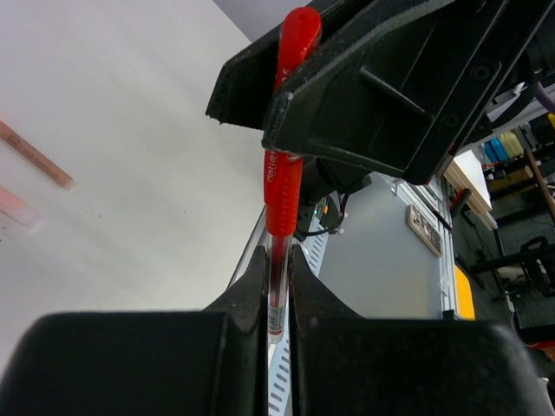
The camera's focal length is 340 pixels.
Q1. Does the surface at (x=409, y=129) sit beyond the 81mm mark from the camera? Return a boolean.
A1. True

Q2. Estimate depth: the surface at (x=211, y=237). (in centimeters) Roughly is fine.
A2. It's 42cm away.

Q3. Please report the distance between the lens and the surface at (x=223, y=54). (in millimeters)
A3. About 593mm from the camera.

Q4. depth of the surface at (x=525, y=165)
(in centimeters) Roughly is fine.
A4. Close to 386cm.

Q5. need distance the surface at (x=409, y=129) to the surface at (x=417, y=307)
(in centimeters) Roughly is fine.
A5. Straight line: 67cm.

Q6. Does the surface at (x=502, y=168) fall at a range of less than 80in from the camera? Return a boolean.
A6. False

